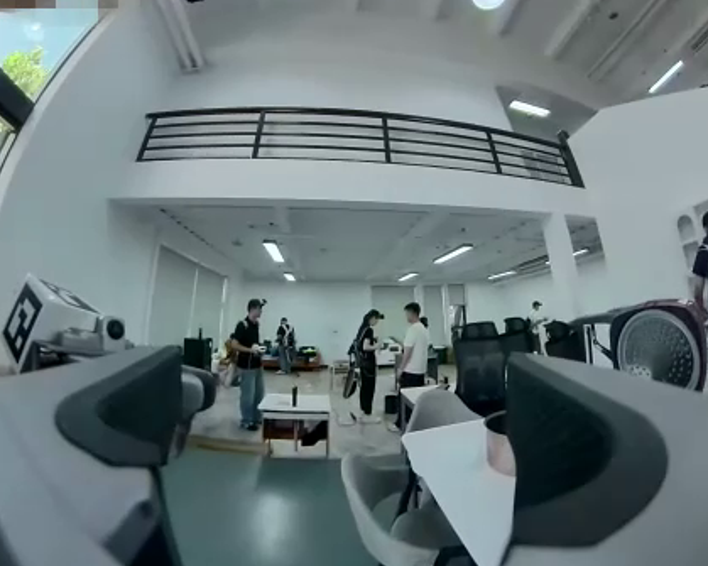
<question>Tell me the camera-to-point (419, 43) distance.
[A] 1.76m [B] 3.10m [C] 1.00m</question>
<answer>[B] 3.10m</answer>
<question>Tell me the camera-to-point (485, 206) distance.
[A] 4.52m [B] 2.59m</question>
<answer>[B] 2.59m</answer>
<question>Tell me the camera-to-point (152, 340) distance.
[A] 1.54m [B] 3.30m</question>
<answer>[B] 3.30m</answer>
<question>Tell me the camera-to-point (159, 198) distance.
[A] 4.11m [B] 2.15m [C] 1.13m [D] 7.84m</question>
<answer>[B] 2.15m</answer>
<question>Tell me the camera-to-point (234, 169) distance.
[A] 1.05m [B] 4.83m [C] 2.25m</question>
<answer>[C] 2.25m</answer>
